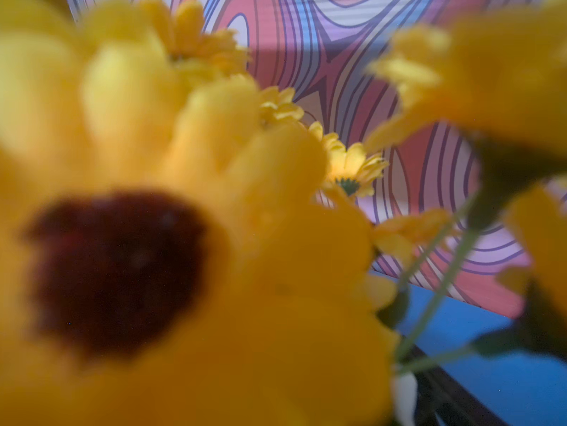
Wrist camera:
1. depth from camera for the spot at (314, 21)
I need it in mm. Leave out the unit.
328
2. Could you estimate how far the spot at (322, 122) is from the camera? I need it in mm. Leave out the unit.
373
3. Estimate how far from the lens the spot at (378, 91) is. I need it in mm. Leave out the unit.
326
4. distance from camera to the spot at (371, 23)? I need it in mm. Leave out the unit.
301
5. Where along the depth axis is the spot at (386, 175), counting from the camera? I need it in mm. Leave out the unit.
359
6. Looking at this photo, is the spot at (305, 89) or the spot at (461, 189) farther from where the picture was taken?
spot at (305, 89)
